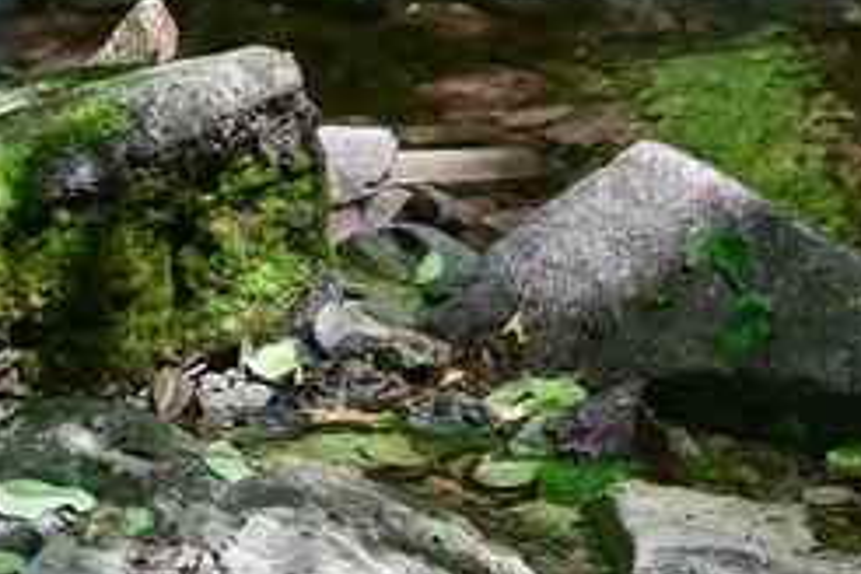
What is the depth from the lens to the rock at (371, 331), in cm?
1154.7
